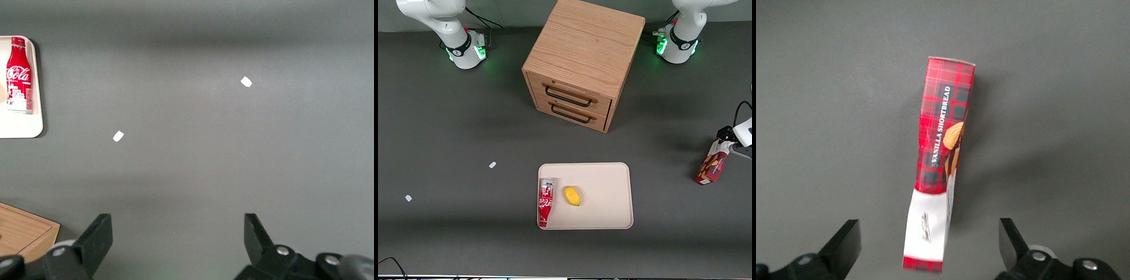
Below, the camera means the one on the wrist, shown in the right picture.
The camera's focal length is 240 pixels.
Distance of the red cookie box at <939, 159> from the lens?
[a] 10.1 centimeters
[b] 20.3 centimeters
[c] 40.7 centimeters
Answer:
b
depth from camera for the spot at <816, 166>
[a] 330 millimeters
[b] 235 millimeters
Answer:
a
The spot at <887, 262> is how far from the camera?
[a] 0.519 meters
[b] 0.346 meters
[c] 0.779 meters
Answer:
b
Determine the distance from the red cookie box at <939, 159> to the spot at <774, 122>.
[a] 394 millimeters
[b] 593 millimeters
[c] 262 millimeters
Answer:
c
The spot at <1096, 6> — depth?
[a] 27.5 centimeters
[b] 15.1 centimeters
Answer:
a
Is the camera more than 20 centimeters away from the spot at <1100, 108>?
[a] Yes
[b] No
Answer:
a
